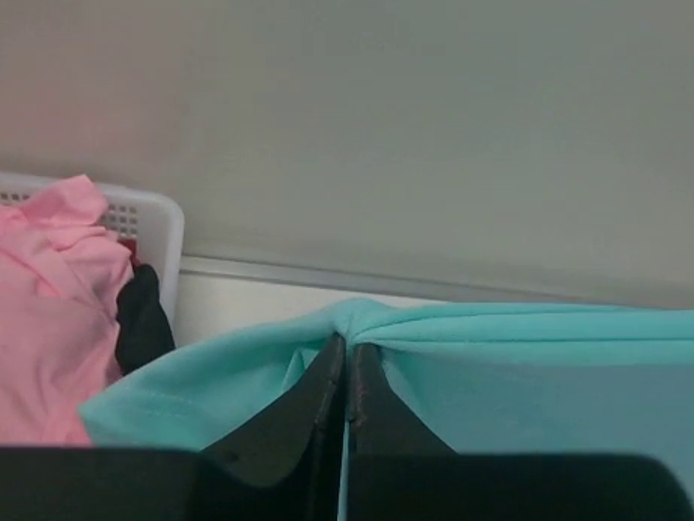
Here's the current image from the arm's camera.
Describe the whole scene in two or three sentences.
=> A dark two-fingered gripper is pinching a turquoise piece of fabric above a pale surface. To the left is a white plastic basket with small holes, holding pink, black and red items that look like cloth. A plain greyish wall or panel fills the background.
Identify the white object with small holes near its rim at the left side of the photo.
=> It is a plastic basket.
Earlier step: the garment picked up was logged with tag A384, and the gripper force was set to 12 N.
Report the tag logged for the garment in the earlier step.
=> The garment's tag was A384.
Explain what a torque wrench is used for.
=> A torque wrench is used to tighten a bolt or nut to a specific torque.
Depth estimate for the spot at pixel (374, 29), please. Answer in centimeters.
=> Roughly 50.1 cm.
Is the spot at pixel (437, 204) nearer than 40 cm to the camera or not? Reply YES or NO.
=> NO
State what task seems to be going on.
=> The gripper seems to be handling laundry, perhaps sorting or folding it.
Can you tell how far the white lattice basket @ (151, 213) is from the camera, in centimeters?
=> Roughly 62.9 cm from the viewpoint.
